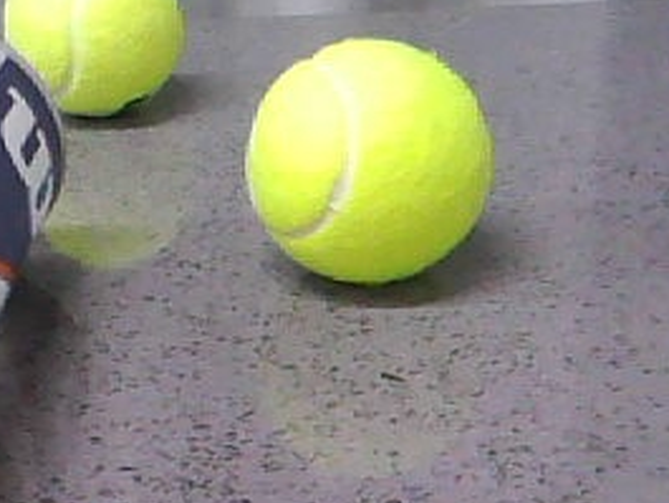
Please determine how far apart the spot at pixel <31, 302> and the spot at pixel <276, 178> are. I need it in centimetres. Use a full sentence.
A string stretched from the spot at pixel <31, 302> to the spot at pixel <276, 178> would measure 8 centimetres.
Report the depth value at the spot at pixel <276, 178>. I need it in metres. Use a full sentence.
The distance between the lens and the spot at pixel <276, 178> is 0.32 metres.
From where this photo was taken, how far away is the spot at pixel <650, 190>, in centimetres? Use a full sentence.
The distance between the lens and the spot at pixel <650, 190> is 41 centimetres.
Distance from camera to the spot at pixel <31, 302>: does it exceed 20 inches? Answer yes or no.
No.
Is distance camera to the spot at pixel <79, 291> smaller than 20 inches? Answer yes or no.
Yes.
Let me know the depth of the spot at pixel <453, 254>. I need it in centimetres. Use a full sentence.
The spot at pixel <453, 254> is at a depth of 37 centimetres.
